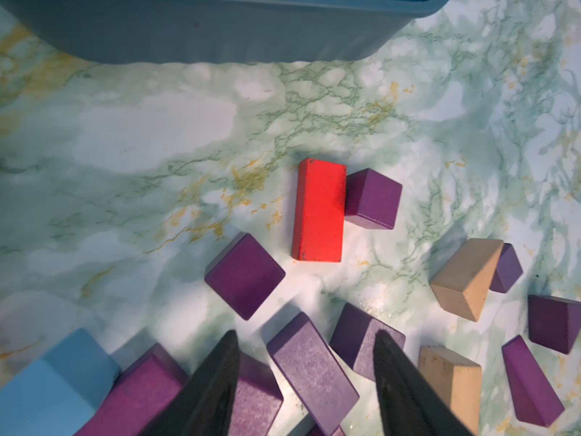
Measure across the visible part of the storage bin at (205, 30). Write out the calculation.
Real size ≈ 18.6 cm
Edge pixels: (33, 31), (397, 31)
Size in pixels = 397 − 33 = 364 px
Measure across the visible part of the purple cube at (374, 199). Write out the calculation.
Real size ≈ 3.4 cm
Edge pixels: (346, 193), (398, 204)
Size in pixels = √((398 − 346)² + (204 − 193)²) = 53 px
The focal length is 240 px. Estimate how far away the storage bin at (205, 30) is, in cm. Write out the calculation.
Distance from the camera = focal length × real size ÷ size in pixels = 240 × 18.6 ÷ 364 = 12.3 cm
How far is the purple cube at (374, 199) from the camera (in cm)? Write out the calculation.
Distance from the camera = focal length × real size ÷ size in pixels = 240 × 3.4 ÷ 53 = 15.4 cm
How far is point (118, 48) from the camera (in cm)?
11.6
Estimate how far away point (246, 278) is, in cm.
12.3
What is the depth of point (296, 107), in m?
0.171
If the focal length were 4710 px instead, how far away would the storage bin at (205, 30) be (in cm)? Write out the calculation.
Distance from the camera = focal length × real size ÷ size in pixels = 4710 × 18.6 ÷ 364 = 240.7 cm
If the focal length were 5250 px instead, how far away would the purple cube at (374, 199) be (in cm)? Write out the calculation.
Distance from the camera = focal length × real size ÷ size in pixels = 5250 × 3.4 ÷ 53 = 336.8 cm
